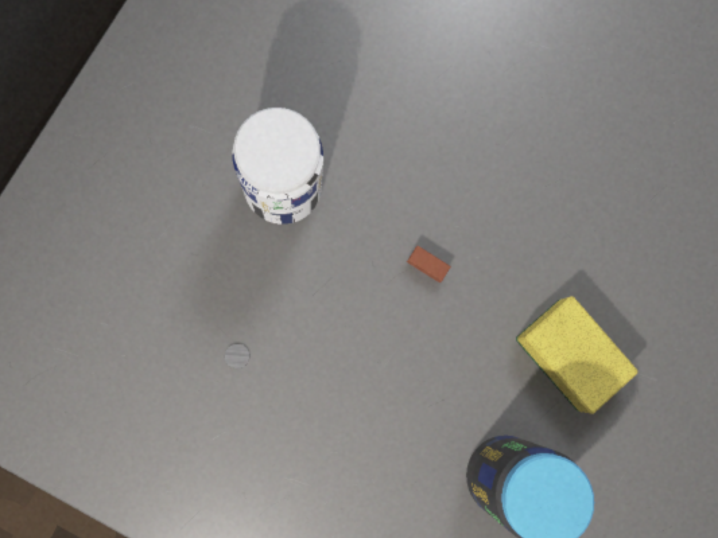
Query: Which is farther from the spot the photo was taken from, the block at (429,264) or the jar at (531,490)? Return JSON.
Result: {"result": "block"}
Query: I want to know how far the sponge at (577,355) is from the camera. [millimeters] Return JSON.
Result: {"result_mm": 681}
Query: Determine the distance from the block at (429,264) to the sponge at (577,355). [millimeters] Return JSON.
Result: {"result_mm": 170}
Query: Compute the depth of the point at (501,501) in camera coordinates. [millimeters] Return JSON.
Result: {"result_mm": 575}
Query: What distance separates the point at (544,513) from the camera? [millimeters] Return JSON.
Result: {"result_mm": 560}
